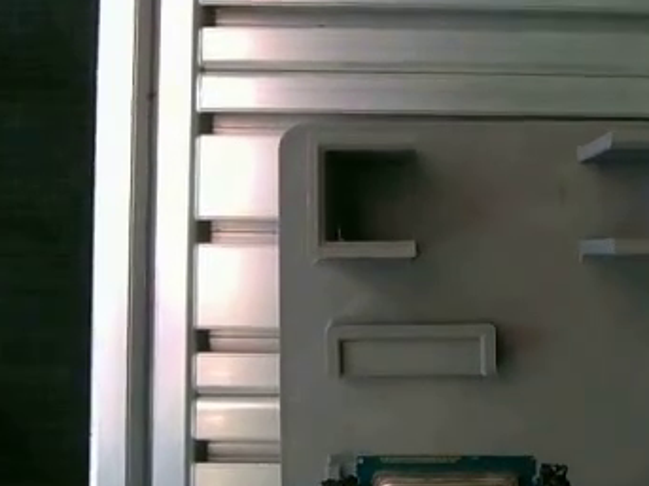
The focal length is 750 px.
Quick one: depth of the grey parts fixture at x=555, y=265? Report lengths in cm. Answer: Looks like 26.2 cm.
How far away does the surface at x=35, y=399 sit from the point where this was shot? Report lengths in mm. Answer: Close to 1173 mm.
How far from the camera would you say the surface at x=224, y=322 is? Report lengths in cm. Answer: I'd say 28.0 cm.
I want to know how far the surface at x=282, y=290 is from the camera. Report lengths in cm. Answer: 27.1 cm, roughly.
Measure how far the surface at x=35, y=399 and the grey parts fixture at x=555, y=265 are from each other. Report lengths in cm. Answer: Looks like 106.9 cm.
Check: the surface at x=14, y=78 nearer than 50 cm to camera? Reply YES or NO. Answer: NO
